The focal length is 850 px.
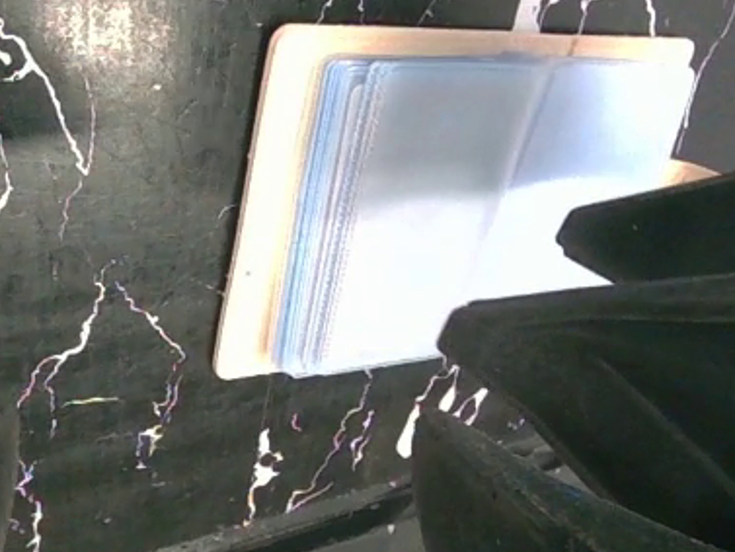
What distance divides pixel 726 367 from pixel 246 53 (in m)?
0.12

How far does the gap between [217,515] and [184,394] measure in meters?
0.06

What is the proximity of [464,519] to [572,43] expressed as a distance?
18.1 centimetres

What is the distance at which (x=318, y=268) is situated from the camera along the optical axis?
0.24 metres

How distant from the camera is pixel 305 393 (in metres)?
0.28

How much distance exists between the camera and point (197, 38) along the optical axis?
195 mm

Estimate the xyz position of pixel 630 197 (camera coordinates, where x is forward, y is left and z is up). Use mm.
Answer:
(244, -69, 21)

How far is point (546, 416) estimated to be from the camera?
0.19 meters

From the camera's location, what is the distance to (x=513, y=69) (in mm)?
246

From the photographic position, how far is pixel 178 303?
9.08 inches

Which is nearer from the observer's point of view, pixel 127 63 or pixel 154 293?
pixel 127 63

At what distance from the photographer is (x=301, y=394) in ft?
0.92

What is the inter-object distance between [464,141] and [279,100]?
58 mm

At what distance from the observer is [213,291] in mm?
236

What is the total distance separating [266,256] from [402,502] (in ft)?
0.54

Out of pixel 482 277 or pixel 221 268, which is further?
pixel 482 277

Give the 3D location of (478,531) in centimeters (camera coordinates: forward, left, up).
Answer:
(11.4, -1.4, -3.4)

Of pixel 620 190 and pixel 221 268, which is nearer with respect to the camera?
pixel 221 268

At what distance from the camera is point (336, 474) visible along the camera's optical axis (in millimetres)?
314

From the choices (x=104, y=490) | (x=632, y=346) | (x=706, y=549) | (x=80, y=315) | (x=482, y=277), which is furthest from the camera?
(x=482, y=277)

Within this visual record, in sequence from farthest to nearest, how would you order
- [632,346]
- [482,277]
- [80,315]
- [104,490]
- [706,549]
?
[482,277]
[104,490]
[80,315]
[632,346]
[706,549]

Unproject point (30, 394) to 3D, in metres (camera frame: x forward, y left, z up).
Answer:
(0.216, 0.091, -0.032)

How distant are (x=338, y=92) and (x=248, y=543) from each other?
178 millimetres
